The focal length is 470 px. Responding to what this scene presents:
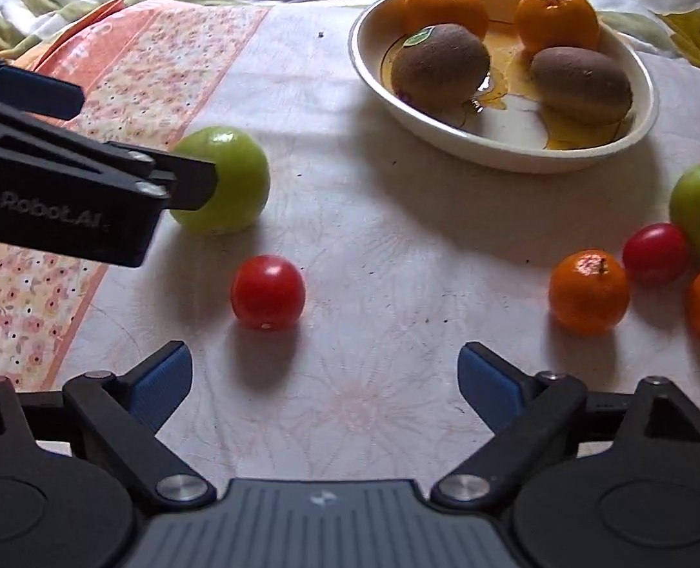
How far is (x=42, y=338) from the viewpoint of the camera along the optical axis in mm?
206

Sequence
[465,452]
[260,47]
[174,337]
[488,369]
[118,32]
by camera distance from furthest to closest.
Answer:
[118,32] > [260,47] > [174,337] > [465,452] > [488,369]

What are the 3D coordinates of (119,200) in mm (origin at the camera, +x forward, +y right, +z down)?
(104, -55, -19)

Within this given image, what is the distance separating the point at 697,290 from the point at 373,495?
8.17 inches

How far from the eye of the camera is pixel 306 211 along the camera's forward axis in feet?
0.79

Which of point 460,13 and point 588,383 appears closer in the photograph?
point 588,383

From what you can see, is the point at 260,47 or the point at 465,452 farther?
the point at 260,47

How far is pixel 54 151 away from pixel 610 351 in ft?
0.73

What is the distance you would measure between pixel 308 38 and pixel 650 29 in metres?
0.64

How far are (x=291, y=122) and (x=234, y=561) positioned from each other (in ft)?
0.87

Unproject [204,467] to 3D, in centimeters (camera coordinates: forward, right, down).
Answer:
(17.5, -5.6, 7.4)

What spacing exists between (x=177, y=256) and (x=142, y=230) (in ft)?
0.40

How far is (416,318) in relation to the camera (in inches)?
8.19

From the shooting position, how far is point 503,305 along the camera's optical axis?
209 mm

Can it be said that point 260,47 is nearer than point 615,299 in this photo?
No

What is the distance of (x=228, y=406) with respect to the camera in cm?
18.9

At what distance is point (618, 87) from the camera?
0.23 meters

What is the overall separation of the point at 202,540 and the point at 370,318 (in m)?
0.16

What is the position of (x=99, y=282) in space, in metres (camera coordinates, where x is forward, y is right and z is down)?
(0.222, -0.127, 0.001)

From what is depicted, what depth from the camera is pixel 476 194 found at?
0.796 ft

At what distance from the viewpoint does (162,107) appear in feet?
0.97

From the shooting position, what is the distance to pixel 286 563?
48mm

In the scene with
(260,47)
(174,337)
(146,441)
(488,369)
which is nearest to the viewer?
(146,441)
